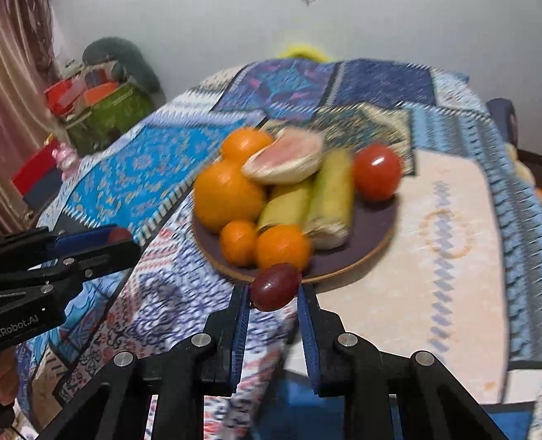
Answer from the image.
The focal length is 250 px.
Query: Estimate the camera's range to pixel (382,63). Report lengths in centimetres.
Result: approx. 44.8 cm
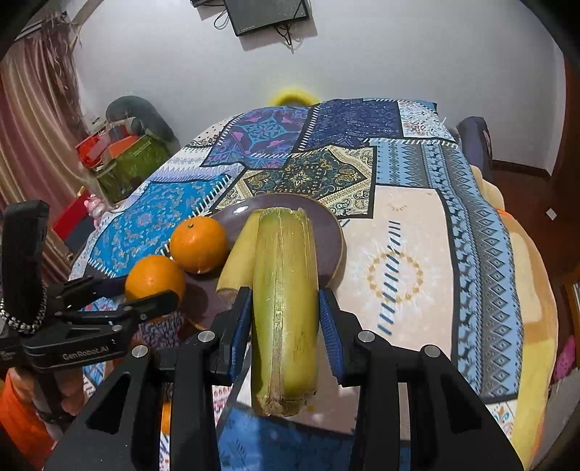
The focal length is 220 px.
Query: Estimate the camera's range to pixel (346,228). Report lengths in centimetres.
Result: approx. 24.6 cm
